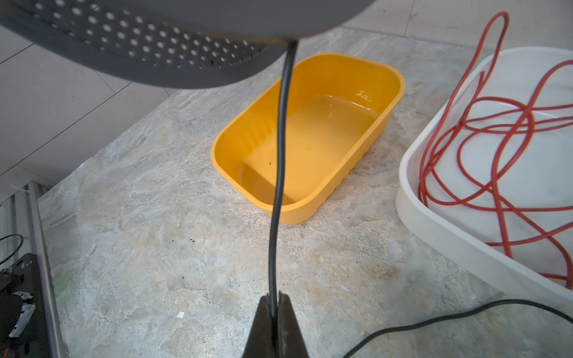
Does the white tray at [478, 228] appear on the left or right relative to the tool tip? right
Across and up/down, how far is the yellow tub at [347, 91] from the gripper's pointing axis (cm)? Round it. right by 12 cm, then up by 8 cm
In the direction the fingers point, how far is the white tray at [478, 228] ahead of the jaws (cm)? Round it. 10 cm
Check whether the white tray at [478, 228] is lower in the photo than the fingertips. no
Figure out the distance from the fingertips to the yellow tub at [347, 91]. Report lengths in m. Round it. 0.32 m
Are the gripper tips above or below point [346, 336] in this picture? above
